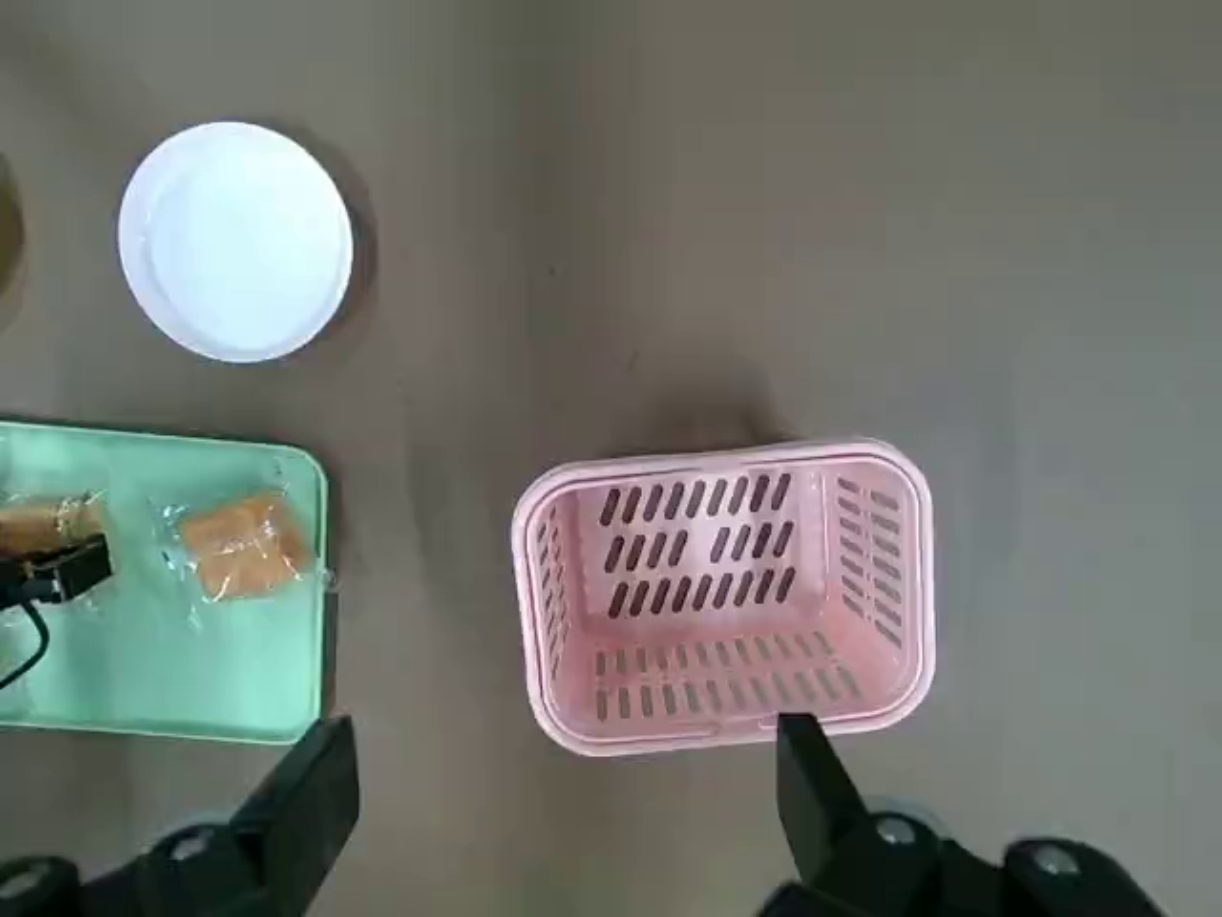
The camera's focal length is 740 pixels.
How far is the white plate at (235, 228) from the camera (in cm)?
56.6
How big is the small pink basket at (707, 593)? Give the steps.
Actual span ≈ 27.5 cm
Opposite edges: (522, 616), (931, 579)
Span in the image = sqrt((931 - 522)^2 + (616 - 579)^2) = 411 px
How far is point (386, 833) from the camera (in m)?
0.670
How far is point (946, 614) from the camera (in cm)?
64.9
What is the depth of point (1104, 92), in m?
0.589
